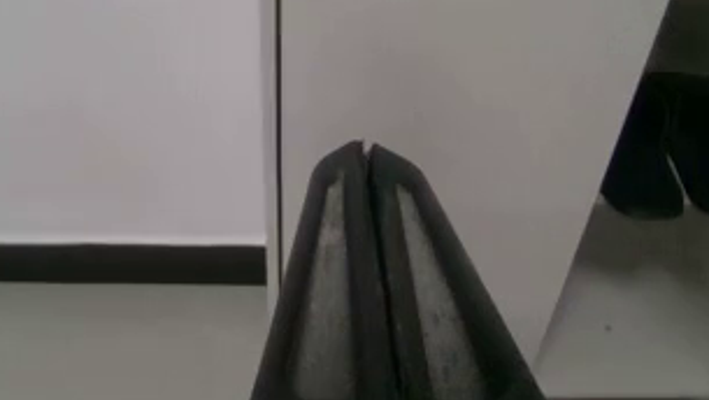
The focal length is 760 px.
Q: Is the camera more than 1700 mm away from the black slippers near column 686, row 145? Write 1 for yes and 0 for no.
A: 0
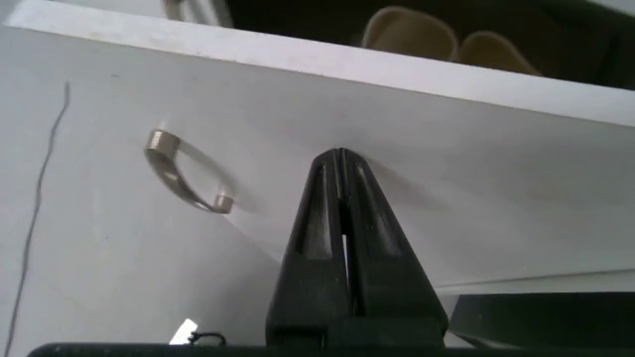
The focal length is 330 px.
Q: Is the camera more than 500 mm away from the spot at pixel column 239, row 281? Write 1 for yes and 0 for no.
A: 1
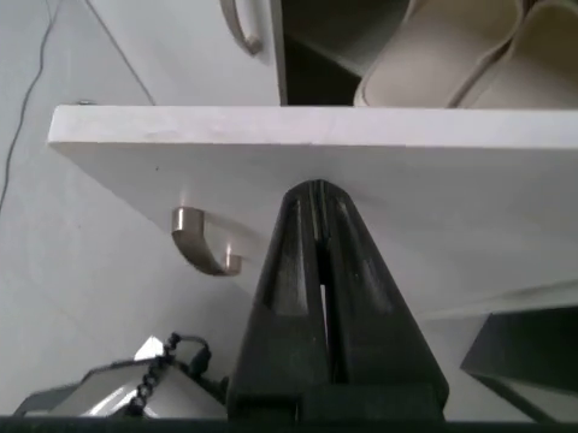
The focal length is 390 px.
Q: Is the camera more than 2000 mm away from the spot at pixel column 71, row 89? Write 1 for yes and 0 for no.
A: 0
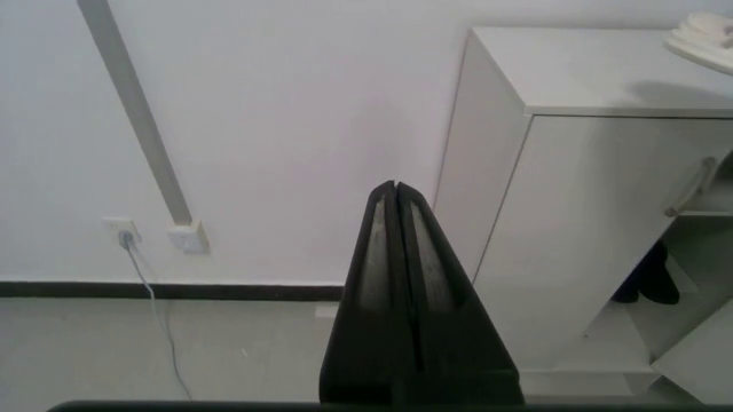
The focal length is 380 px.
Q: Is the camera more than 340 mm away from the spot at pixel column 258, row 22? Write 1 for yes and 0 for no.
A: 1
